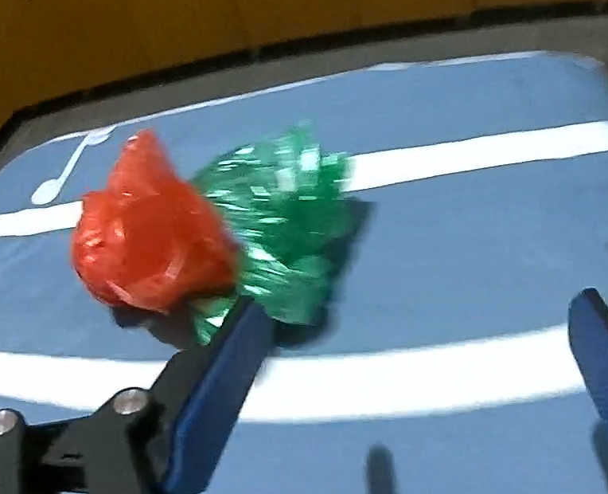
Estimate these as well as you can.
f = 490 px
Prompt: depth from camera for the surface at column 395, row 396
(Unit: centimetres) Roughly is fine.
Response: 19 centimetres

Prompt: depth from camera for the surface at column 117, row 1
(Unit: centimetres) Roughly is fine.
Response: 144 centimetres

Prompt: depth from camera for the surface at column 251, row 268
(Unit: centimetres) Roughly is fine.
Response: 21 centimetres

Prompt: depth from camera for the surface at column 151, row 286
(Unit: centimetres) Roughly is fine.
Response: 22 centimetres

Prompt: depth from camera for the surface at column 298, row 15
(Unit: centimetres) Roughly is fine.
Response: 143 centimetres

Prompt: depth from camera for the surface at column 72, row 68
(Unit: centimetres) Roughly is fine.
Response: 165 centimetres

